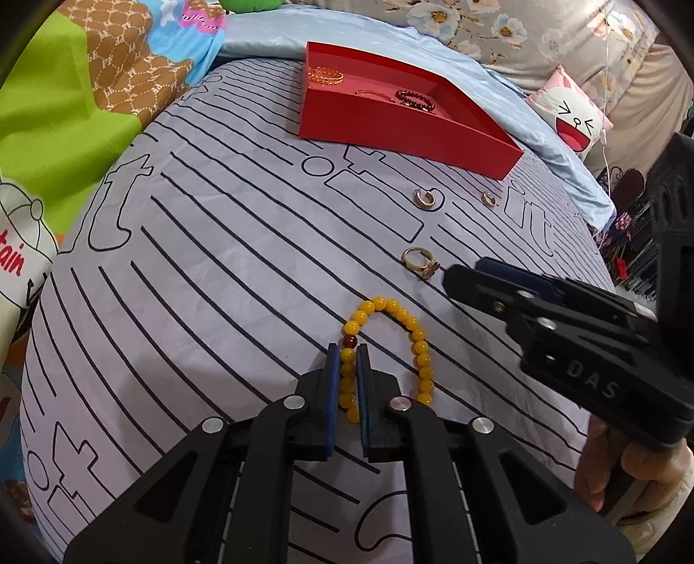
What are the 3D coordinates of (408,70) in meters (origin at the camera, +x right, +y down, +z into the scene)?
(0.100, -0.344, 0.326)

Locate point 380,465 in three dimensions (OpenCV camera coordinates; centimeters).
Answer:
(1.6, 8.7, 10.5)

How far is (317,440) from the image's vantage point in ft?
0.218

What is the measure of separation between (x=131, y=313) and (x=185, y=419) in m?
0.061

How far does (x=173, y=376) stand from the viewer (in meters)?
0.100

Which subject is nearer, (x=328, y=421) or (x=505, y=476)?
(x=505, y=476)

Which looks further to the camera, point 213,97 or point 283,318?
point 213,97

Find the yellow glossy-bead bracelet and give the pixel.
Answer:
(416, 342)

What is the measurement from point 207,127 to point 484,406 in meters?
0.302

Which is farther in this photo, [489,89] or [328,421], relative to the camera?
[489,89]

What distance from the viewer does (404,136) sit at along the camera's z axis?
0.211m

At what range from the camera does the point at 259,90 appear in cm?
24.0

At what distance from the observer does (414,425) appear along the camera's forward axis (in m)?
0.067

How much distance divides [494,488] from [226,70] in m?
0.457

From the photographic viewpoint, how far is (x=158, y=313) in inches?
4.36

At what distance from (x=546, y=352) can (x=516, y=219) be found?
0.764 ft

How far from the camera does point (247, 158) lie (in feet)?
0.579

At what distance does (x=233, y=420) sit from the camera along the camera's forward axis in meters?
0.100
